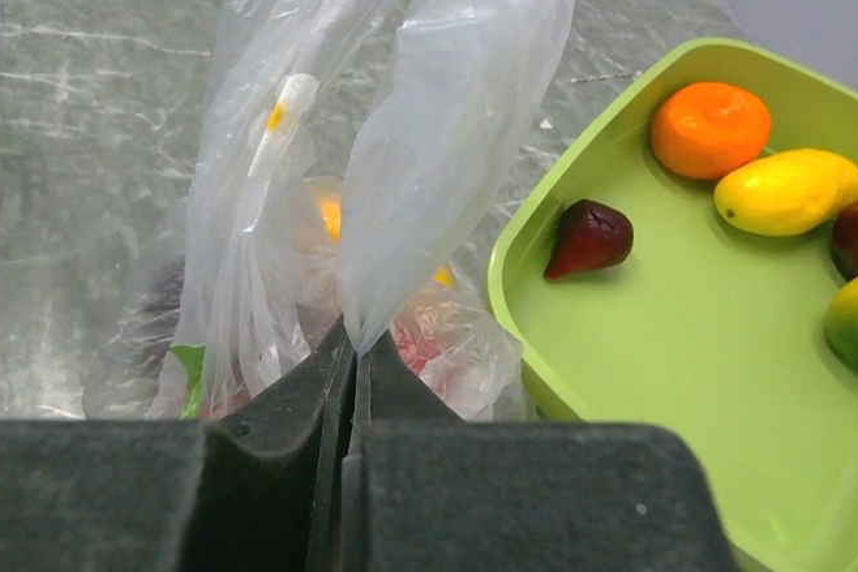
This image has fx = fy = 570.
<question>Which piece, left or right, would the red fruit at (x=593, y=245) land in if the picture were sliced top to bottom at a point between the red fruit at (x=593, y=245) and the yellow fruit at (x=789, y=190)?</question>
<answer>Left</answer>
<question>Which side of the yellow fruit at (x=789, y=190), right or left from the camera's view, can a gripper come in from sideways with no risk of bumping the red fruit at (x=593, y=245)?</question>
<answer>Right</answer>
